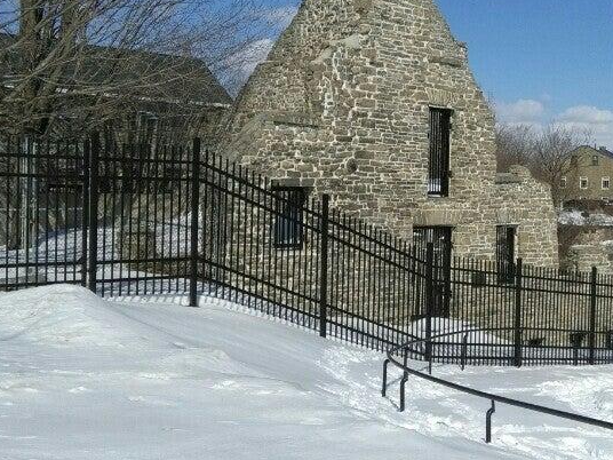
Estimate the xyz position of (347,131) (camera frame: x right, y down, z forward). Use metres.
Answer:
(0.89, -2.17, 17.94)

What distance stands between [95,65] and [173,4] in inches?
85.1

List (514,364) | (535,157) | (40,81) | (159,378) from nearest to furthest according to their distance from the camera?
(159,378) → (514,364) → (40,81) → (535,157)

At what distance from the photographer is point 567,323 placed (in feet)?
59.2

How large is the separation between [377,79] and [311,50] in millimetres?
1847

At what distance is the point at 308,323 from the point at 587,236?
22.6 metres

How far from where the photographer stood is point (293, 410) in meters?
6.63

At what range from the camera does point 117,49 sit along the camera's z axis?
18154mm

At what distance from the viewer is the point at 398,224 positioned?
19.0 metres

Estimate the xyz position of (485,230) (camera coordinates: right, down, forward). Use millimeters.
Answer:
(4552, 18, 20630)

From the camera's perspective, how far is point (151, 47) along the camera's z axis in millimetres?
18613

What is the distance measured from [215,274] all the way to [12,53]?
7.86 m

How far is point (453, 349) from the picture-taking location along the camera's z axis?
46.4ft

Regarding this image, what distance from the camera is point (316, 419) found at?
6.38 m

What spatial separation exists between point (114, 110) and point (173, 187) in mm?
7186

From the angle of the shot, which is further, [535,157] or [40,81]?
[535,157]

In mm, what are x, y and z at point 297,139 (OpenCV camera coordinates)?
(-167, -1887, 17104)

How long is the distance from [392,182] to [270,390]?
1198 centimetres

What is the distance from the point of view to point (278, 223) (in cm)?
1654

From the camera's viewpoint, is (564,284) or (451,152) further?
(451,152)

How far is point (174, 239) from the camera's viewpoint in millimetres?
15720

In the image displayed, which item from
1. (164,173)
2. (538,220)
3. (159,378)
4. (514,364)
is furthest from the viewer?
(538,220)

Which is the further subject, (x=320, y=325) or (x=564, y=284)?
(x=564, y=284)
